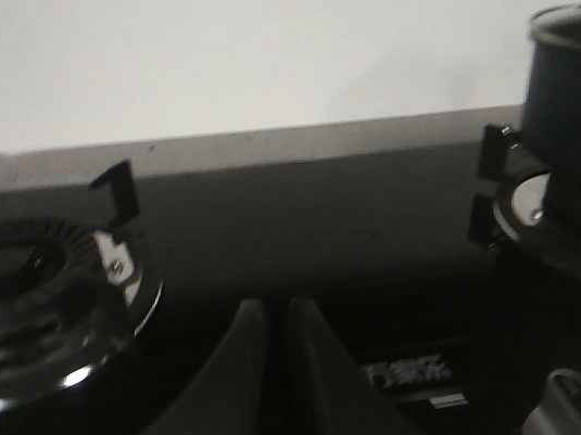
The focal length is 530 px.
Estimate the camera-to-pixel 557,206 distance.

387 millimetres

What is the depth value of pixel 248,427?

70 millimetres

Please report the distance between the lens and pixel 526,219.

401 millimetres

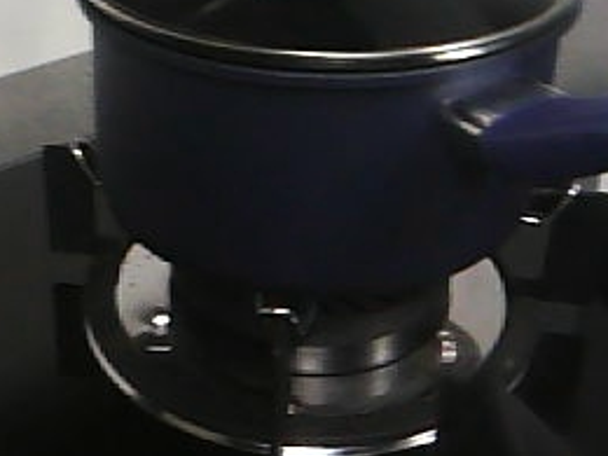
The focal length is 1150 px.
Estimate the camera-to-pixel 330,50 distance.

315 millimetres

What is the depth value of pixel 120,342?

429 millimetres

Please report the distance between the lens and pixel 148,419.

409 millimetres

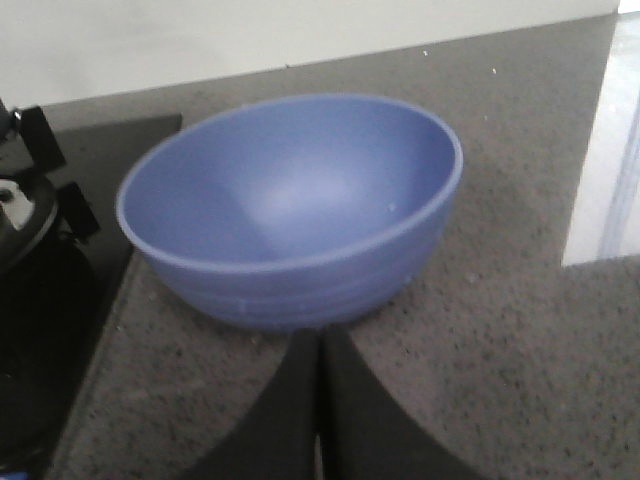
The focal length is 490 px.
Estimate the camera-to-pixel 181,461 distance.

185 millimetres

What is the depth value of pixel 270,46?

536 millimetres

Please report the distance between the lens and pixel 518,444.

172 millimetres

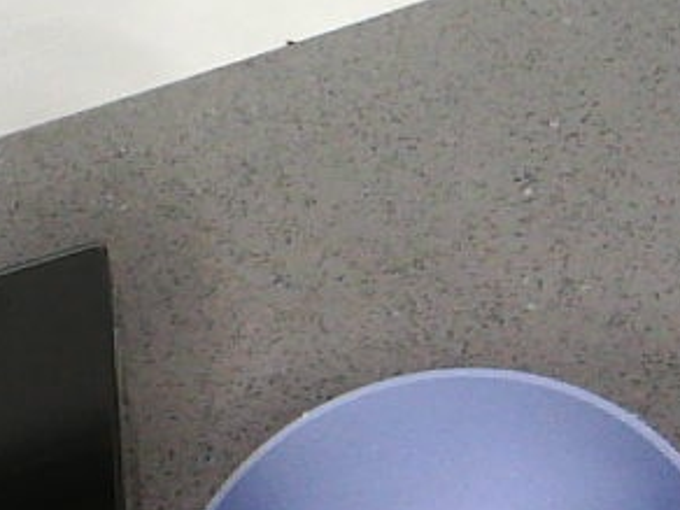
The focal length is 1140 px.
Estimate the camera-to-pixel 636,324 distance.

410 millimetres

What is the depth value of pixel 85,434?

433 millimetres

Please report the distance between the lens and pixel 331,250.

475 millimetres

